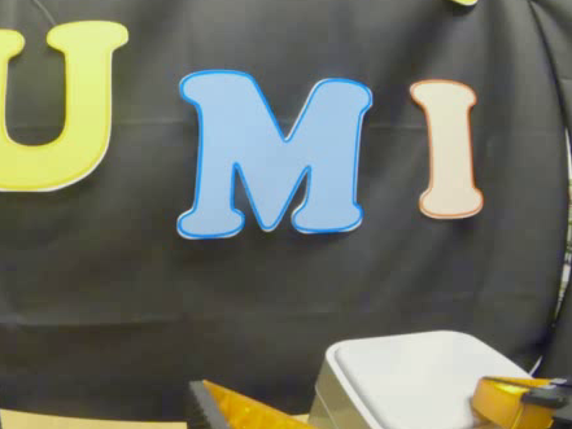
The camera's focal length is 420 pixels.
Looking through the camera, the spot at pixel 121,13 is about 54cm away.
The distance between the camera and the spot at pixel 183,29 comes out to 58cm.
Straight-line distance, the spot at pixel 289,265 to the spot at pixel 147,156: 31cm.
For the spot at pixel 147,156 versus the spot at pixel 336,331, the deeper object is the spot at pixel 336,331.
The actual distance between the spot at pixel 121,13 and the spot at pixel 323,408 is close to 66cm.
